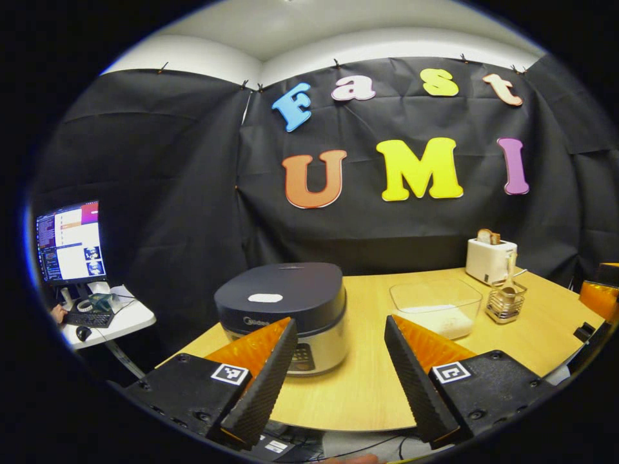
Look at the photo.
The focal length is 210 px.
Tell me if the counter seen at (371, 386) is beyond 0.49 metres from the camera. No
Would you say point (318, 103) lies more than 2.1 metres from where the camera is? No
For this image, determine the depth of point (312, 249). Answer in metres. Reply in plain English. Approximately 0.916 metres.
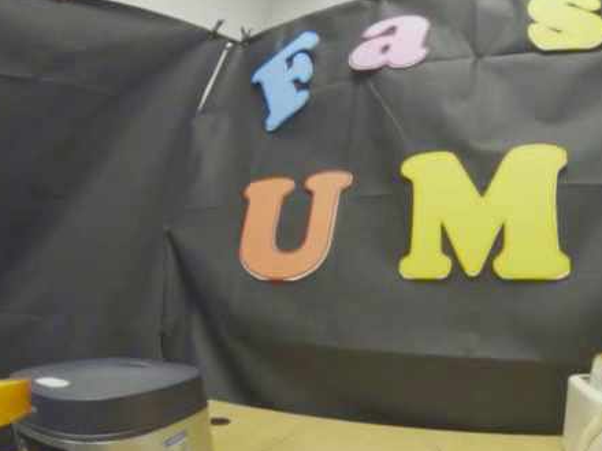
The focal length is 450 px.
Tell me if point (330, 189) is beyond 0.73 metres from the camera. Yes
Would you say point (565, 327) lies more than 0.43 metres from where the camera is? Yes
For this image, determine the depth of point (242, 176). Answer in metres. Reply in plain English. Approximately 1.280 metres.
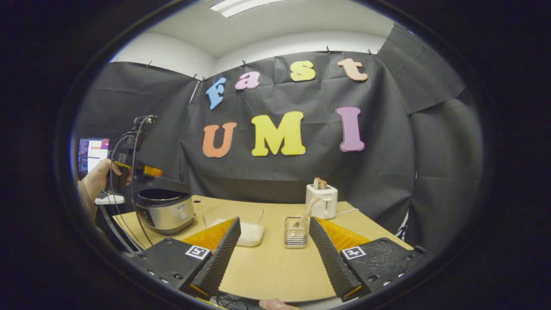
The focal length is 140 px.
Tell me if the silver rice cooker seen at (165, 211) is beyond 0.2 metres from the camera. Yes
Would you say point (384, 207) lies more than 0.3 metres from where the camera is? Yes
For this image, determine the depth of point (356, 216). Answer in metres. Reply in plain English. Approximately 0.574 metres.
